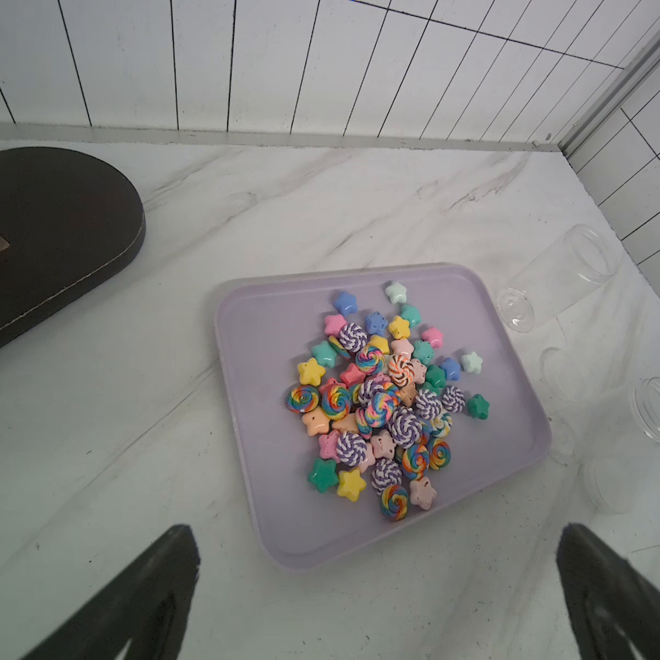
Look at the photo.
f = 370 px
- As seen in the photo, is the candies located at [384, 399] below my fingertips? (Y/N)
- N
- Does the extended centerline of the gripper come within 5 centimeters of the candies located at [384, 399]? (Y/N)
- N
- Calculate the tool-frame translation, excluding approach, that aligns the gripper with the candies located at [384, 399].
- 1.2 centimeters to the right, 9.7 centimeters down
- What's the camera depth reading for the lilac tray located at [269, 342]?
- about 31.5 centimeters
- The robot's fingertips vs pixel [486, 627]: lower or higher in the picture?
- higher
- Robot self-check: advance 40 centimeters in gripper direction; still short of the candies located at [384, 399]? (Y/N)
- N
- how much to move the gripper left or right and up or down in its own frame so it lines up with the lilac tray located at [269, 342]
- 8.5 centimeters to the left, 6.2 centimeters down
